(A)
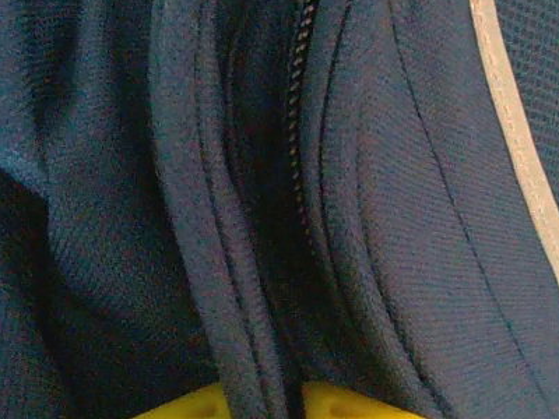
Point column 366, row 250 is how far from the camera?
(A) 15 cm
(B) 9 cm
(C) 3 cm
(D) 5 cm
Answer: (B)
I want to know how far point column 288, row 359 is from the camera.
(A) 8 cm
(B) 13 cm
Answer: (A)
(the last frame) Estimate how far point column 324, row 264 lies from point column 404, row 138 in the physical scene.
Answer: 3 cm
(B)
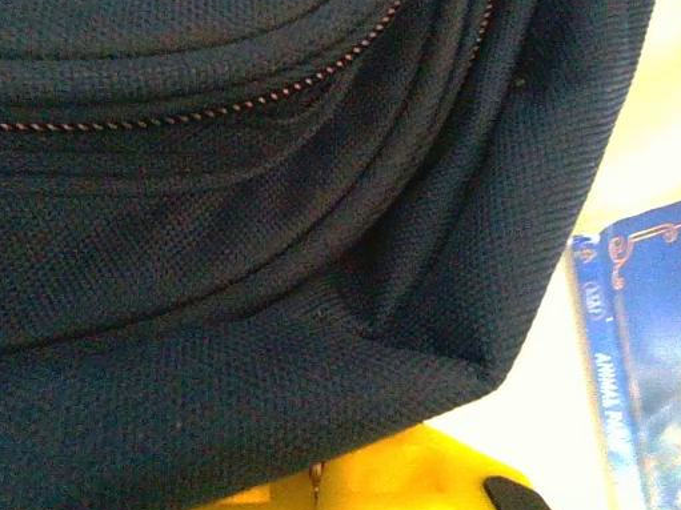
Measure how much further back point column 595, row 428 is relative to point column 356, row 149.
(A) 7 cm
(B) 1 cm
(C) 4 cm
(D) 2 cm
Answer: (A)
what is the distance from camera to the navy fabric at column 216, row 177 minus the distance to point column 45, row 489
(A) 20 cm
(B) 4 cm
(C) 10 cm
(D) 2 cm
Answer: (B)
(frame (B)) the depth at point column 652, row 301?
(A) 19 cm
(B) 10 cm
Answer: (A)
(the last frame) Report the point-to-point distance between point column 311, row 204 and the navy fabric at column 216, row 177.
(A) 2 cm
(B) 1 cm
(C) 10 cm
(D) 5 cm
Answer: (A)
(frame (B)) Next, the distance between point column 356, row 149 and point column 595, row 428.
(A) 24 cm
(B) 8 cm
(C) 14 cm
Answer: (C)
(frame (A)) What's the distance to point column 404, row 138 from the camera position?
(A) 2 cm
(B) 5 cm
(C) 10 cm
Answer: (C)
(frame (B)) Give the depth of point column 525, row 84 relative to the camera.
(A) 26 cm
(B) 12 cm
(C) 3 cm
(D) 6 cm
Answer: (B)
